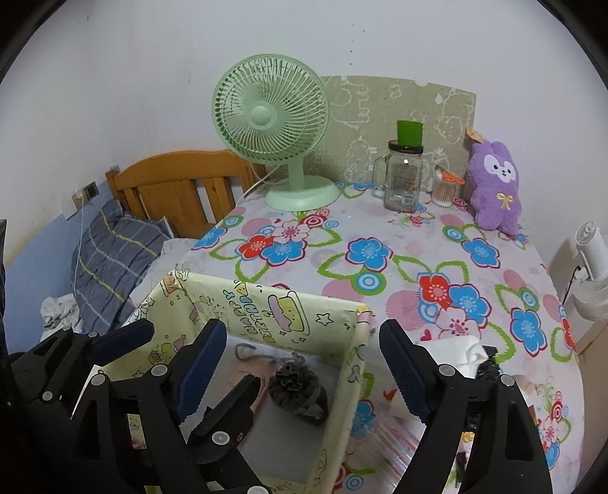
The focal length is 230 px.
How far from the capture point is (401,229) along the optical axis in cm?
40.3

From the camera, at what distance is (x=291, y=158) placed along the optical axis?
1.339ft

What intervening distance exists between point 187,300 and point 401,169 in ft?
1.352

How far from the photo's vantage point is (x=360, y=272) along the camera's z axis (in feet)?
1.082

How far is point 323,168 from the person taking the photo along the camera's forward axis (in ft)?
1.953

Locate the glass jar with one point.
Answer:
(403, 182)

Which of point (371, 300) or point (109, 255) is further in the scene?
point (109, 255)

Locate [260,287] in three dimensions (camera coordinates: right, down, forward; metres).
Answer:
(-0.034, 0.022, 0.188)

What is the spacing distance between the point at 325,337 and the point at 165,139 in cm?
87.3

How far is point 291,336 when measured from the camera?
207mm

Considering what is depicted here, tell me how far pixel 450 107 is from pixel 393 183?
0.862ft

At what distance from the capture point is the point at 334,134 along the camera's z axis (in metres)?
0.525

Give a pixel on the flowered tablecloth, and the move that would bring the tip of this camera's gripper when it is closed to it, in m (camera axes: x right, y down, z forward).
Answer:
(380, 243), offset (0.129, -0.064, 0.244)

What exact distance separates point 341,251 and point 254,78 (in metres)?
0.326

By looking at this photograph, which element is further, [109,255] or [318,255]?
[109,255]

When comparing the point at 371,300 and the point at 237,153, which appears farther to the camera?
the point at 237,153

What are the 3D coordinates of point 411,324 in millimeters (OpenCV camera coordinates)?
(131, 76, 251)

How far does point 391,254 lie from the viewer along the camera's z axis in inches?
13.83

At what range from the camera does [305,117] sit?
331 mm
